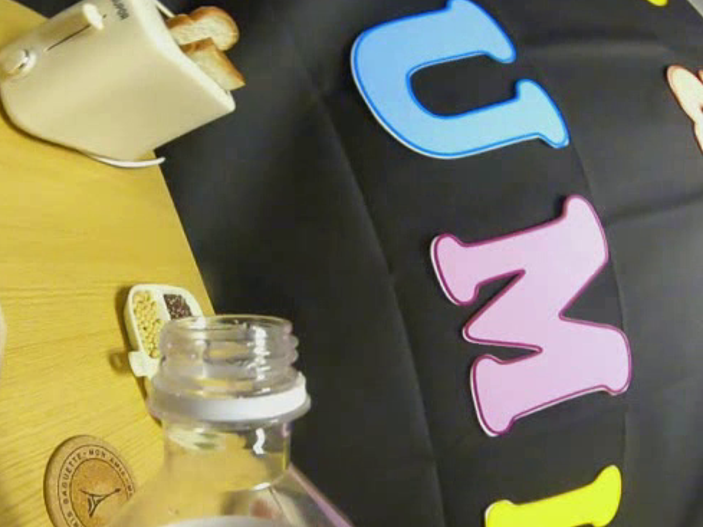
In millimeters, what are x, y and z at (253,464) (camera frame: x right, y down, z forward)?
(-18, 46, 85)

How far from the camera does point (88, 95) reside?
0.328 meters

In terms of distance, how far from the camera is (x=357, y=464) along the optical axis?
0.699 m

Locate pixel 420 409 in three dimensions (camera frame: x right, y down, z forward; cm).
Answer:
(11.5, 25.3, 69.7)

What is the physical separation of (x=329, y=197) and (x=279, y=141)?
126mm

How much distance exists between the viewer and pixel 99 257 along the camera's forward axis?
1.311 ft

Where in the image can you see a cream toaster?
[111, 73]

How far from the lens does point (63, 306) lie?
31.9 centimetres

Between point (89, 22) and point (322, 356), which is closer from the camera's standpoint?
point (89, 22)

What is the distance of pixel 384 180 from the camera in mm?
698

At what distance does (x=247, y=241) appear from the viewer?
70.2cm

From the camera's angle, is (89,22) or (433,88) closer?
(89,22)

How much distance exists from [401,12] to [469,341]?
62.5cm

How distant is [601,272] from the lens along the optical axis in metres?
0.694

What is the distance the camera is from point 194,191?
0.702 meters

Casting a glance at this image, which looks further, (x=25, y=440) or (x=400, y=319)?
(x=400, y=319)

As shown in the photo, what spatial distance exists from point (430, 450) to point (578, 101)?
712 mm

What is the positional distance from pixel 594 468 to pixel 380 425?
42.5 centimetres
